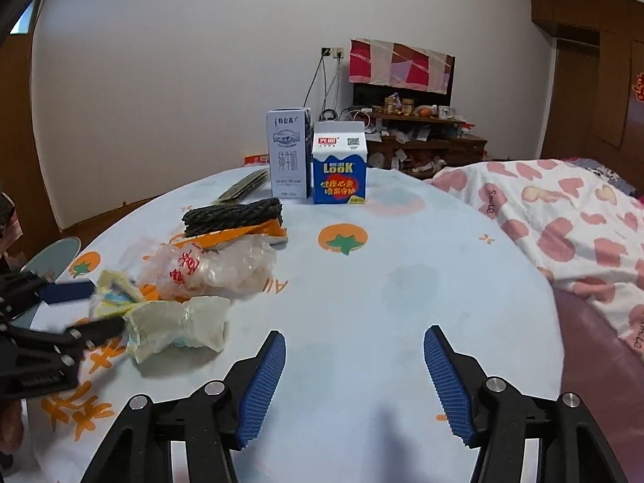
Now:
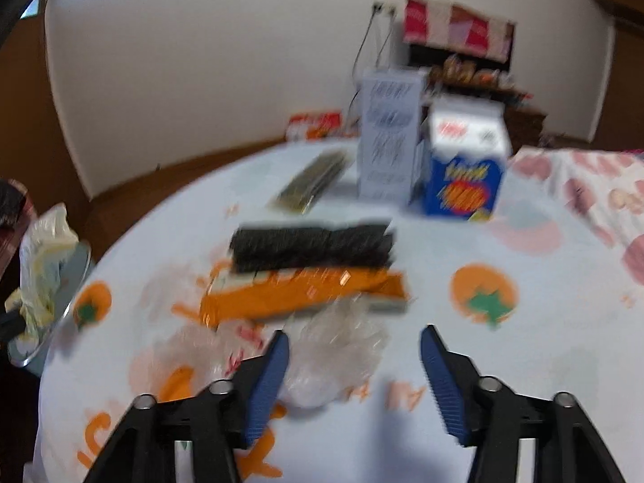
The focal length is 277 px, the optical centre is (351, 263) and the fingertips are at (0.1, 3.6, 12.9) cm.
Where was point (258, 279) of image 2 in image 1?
[199, 235]
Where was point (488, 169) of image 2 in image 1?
[355, 163]
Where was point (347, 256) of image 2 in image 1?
[250, 218]
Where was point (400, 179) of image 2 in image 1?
[297, 181]
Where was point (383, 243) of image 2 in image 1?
[272, 206]
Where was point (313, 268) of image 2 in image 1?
[231, 227]
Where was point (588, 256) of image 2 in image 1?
[449, 215]
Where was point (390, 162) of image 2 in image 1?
[290, 170]
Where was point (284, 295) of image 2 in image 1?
[212, 240]
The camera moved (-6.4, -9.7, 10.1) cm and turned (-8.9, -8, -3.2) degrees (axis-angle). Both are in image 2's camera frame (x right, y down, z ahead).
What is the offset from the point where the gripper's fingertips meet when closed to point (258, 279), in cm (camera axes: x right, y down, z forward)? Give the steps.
Same point in image 1: (199, 235)
Lens distortion: large, but it mostly cancels out here
Corrected for the turn = (199, 235) rotated by (8.9, 8, 3.2) degrees = (245, 186)
Shift in y = 186 - 279 = -93 px
Pixels from centre = 186 - 263 = -77 px
Depth = (focal length * move down - pixels from centre * move ahead) / shift = (277 * (-9.7) - (-77) * 10.1) / (-93) = (-2686.9 - (-777.7)) / (-93) = -1909.2 / (-93) = 20.5 cm
Right of the camera ~ -7.1 cm
Down from the camera ~ 1.2 cm
From the fingertips = (right, down, depth) - fingertips = (-7.1, 1.2, 20.5) - (0.1, 3.6, 12.9) = (-7.2, -2.4, 7.6) cm
Between the fingers? no
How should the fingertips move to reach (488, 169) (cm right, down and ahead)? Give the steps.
Same point in image 1: (355, 163)
Lens distortion: too large to triangulate
Estimated depth ~ 21.7 cm
Right of the camera ~ 12.3 cm
Down from the camera ~ -8.4 cm
From the fingertips = (right, down, depth) - fingertips = (12.3, -8.4, 21.7) - (0.1, 3.6, 12.9) = (12.2, -12.0, 8.8) cm
Between the fingers? no
